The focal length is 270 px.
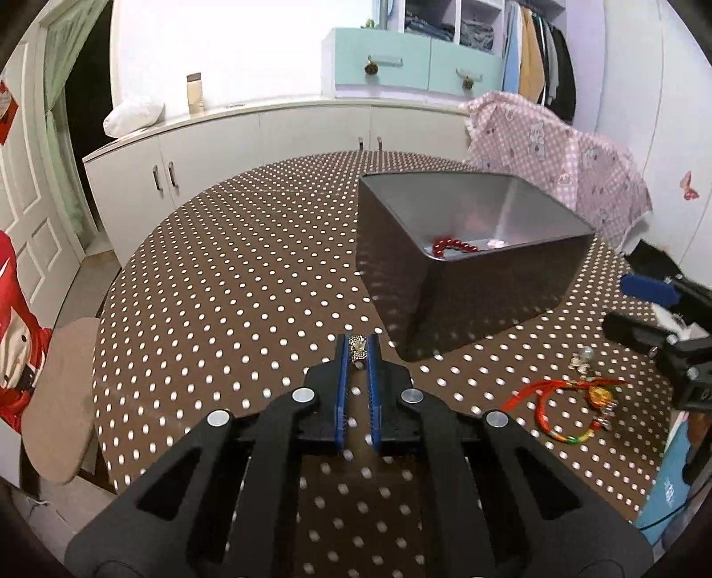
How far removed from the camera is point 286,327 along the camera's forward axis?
0.15m

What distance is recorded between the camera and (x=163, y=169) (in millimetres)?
739

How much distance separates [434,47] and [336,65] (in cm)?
39.3

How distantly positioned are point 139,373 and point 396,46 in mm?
1117

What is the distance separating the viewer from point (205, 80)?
90.2 cm

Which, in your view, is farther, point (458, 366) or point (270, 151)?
point (270, 151)

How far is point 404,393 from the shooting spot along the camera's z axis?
7.6 cm

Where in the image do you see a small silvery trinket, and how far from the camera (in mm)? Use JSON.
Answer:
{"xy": [358, 347], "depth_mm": 137}

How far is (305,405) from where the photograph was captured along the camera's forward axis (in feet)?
0.23

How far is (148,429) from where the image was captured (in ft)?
0.30

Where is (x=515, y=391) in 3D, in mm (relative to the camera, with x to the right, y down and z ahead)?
(85, 62, 120)

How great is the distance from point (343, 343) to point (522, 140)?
0.97 m

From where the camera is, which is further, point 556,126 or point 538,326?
point 556,126

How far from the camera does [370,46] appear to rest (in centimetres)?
72.6

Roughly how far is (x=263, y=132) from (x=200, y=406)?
88.6 cm

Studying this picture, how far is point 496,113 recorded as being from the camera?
0.81 m

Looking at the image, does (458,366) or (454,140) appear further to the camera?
(454,140)

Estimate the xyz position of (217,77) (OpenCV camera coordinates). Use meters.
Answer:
(-0.656, -0.924, 0.910)
